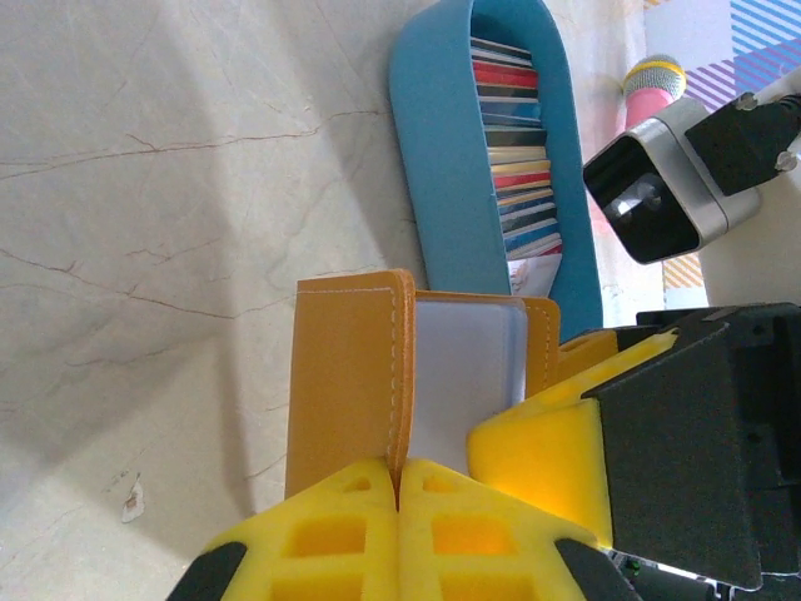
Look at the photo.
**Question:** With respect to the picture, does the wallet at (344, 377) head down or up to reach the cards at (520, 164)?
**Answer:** up

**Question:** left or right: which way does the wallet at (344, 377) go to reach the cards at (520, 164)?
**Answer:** right

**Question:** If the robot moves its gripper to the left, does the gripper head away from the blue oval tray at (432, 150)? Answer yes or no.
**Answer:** yes

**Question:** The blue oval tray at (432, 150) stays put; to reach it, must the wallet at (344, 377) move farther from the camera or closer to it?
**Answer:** farther

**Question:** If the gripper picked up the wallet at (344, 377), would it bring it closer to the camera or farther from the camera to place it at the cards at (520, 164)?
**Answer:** farther

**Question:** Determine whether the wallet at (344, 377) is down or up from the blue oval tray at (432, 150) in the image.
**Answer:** down

